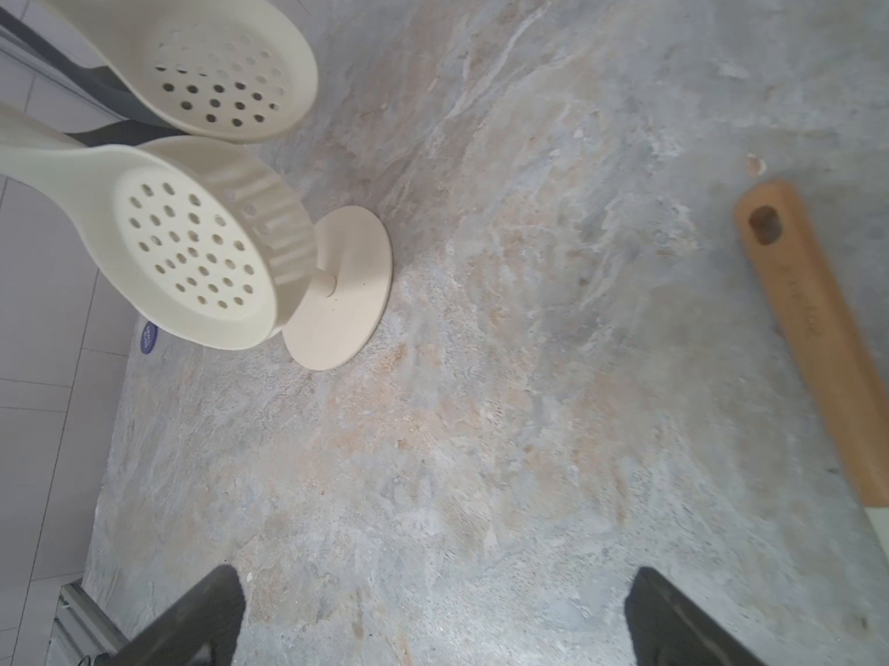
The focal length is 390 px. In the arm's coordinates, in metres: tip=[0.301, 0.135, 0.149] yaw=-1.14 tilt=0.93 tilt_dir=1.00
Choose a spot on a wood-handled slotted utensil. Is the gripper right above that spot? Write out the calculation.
Wood-handled slotted utensil: at (884, 472)
Going straight down, the gripper lands at: (589, 529)
Error right in the image ≈ 0.107 m
Error up in the image ≈ 0.026 m
Image right, in the arm's axes = (cos(yaw), sin(yaw)) = (cos(-1.14), sin(-1.14)) = (0.418, -0.909)
Image up, in the arm's axes = (-sin(yaw), cos(yaw)) = (0.909, 0.418)
Move = error right * image right + error up * image up = 0.107 * (0.418, -0.909) + 0.026 * (0.909, 0.418) = (0.068, -0.086) m
Goal = tip + move = (0.301, 0.135) + (0.068, -0.086) = (0.369, 0.049) m
Distance to move = sqrt(0.068^2 + (-0.086)^2) = 0.110 m
Lined up (within 0.02 m)? 0.110 >= 0.02, so no
